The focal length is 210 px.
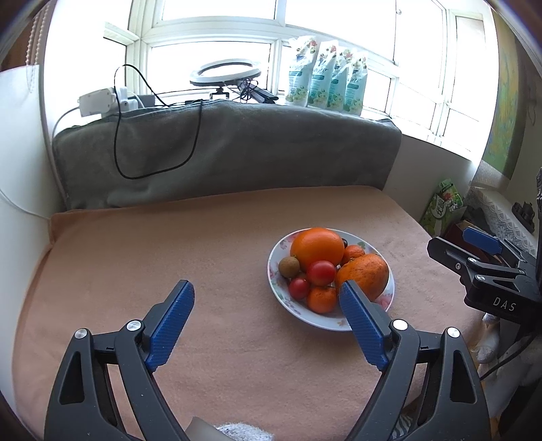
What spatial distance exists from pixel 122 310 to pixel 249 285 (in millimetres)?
181

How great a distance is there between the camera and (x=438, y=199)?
62.1 cm

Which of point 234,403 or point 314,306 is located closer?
point 234,403

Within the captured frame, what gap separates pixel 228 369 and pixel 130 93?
0.510m

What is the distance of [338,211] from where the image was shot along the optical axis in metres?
0.427

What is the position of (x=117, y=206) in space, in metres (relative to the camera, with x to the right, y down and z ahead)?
(-0.315, -0.040, 0.357)

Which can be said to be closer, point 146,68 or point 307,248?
point 307,248

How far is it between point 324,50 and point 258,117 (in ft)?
1.213

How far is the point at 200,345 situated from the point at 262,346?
6.9 centimetres

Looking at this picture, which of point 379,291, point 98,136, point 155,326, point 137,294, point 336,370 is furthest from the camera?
point 98,136

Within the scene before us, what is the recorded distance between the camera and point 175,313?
0.085 metres

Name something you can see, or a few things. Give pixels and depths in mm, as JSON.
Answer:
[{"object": "small brown fruit", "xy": [289, 266], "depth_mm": 249}, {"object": "peach cloth", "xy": [169, 244], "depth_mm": 316}, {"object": "rough mandarin", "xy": [366, 273], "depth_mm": 207}]

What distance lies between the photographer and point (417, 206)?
0.664 meters

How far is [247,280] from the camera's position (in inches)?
11.00

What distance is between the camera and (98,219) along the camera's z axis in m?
0.333

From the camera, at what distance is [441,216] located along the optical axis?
61.2cm

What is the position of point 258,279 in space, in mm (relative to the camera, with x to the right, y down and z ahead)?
(-12, 74, 283)

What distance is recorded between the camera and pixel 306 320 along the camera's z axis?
20.3 centimetres
